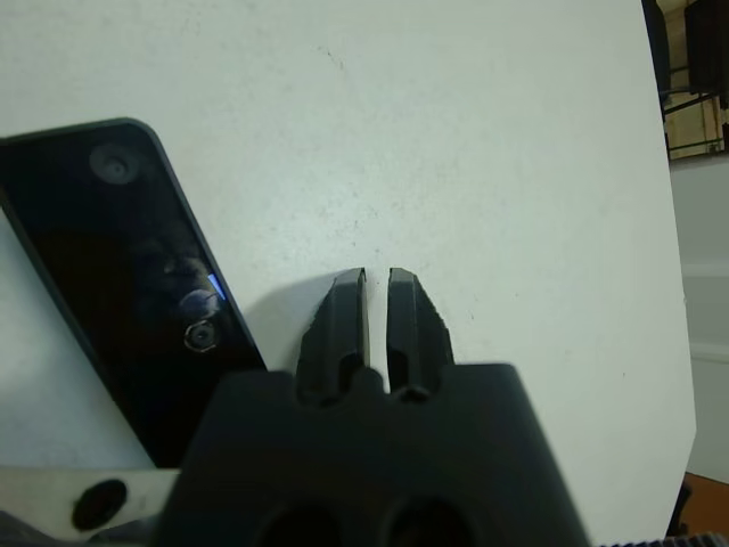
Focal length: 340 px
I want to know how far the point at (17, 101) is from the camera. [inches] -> 2.6 in
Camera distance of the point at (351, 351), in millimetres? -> 79 mm
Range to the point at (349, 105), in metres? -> 0.114 m
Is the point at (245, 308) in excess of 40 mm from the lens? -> Yes
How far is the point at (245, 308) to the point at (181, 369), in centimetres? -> 2.2 cm
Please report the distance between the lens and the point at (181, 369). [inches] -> 3.3 in
